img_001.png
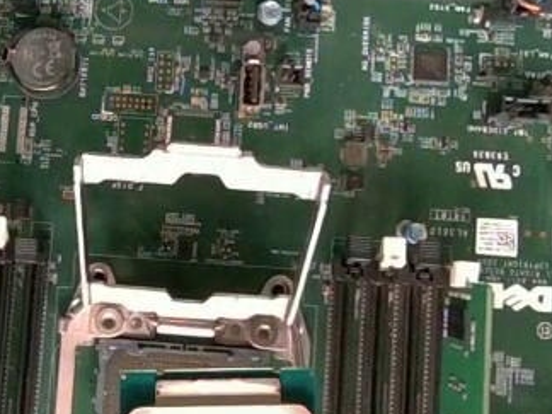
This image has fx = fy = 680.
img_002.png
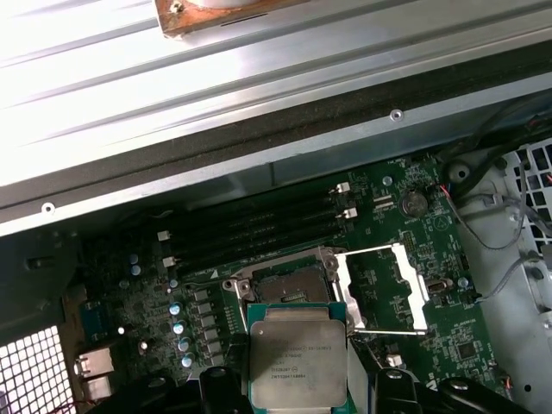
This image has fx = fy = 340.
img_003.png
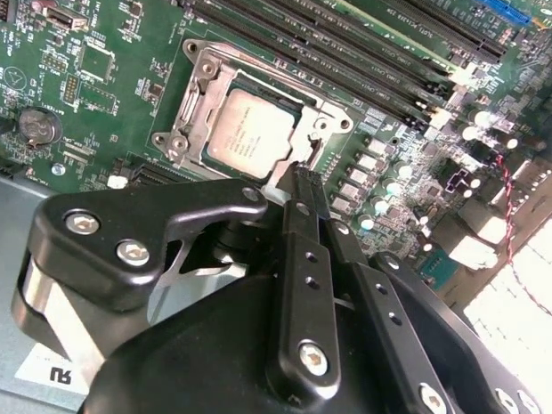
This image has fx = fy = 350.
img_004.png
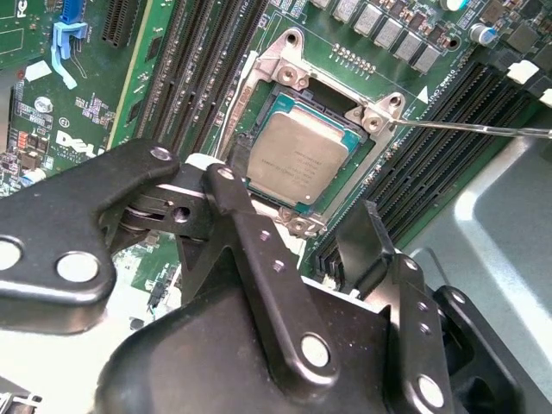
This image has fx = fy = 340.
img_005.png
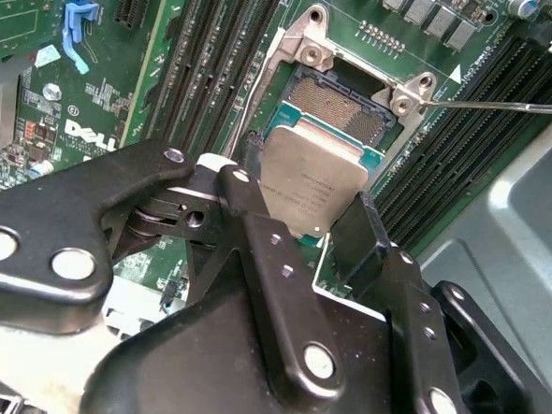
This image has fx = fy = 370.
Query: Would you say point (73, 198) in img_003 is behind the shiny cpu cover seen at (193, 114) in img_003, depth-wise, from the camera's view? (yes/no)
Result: No.
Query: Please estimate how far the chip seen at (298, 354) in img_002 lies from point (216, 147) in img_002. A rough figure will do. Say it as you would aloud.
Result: Ten centimetres.
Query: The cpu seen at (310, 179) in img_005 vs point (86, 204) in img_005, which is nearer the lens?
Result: Point (86, 204) in img_005.
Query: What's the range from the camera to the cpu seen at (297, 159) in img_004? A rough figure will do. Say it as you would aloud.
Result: Seventeen centimetres.
